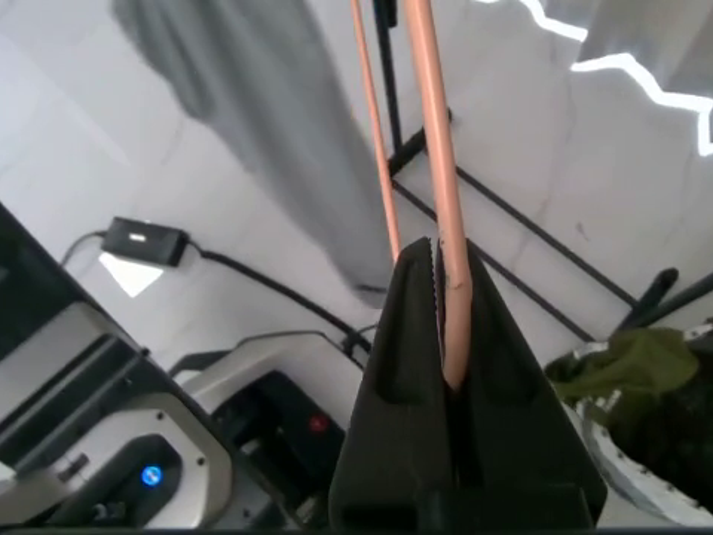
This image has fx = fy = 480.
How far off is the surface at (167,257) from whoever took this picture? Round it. 1.3 meters
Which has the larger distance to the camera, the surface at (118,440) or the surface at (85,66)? the surface at (85,66)
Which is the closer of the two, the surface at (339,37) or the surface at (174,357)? the surface at (174,357)
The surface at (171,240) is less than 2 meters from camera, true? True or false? true
